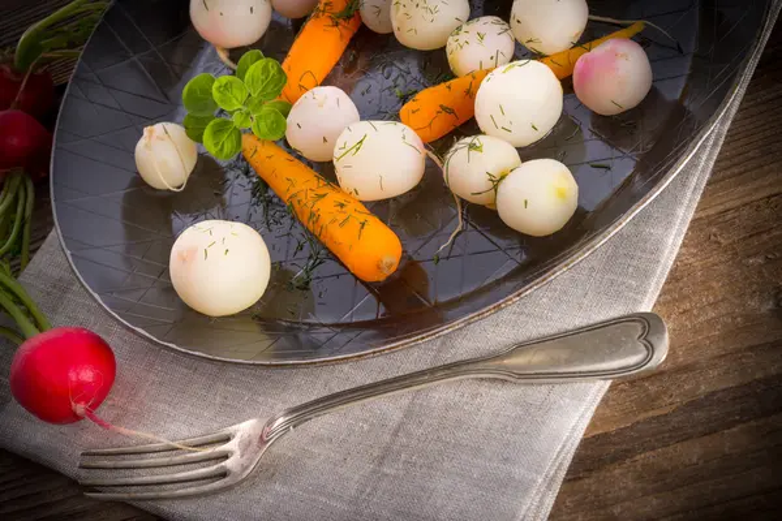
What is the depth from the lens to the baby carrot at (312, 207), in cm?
53.0
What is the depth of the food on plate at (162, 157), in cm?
55.5
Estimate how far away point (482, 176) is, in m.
0.516
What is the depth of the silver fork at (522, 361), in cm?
50.4
